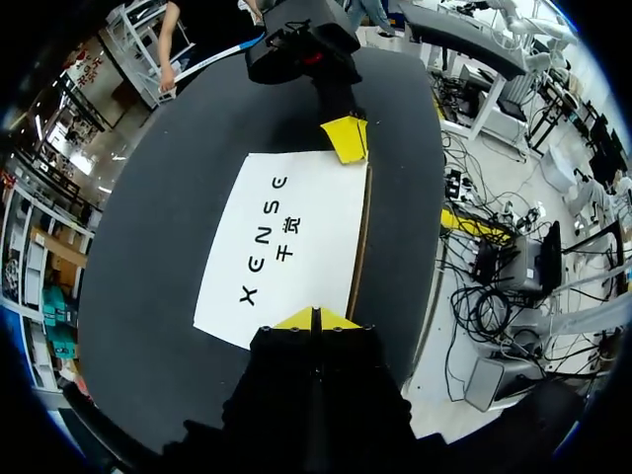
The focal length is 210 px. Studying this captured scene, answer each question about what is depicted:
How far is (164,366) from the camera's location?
181mm

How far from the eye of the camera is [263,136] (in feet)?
0.919

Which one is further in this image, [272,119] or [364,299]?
[272,119]

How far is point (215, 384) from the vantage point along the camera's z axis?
0.561ft

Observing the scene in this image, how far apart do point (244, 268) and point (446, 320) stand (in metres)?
0.894

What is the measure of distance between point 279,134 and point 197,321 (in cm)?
26.1

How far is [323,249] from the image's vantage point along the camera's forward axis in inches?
5.72

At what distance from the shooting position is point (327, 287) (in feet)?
0.442

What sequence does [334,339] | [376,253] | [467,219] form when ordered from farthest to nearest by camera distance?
[467,219], [376,253], [334,339]

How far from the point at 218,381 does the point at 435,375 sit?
89.1 cm

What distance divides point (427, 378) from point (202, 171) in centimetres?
102.8

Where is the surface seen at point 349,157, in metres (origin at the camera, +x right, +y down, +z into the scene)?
(0.026, -0.062, 0.165)

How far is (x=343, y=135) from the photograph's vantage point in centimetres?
15.0

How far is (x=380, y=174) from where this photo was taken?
235mm

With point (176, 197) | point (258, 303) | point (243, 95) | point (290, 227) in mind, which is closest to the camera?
point (258, 303)

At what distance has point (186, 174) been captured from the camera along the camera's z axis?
28.1cm

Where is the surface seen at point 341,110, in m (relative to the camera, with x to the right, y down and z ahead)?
(0.017, -0.091, 0.136)

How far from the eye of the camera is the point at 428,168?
0.763ft

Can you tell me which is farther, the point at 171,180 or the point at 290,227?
the point at 171,180

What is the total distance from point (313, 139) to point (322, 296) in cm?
21.4

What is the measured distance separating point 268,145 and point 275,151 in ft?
0.059

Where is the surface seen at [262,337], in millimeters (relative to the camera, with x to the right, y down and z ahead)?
(-24, 45, 79)
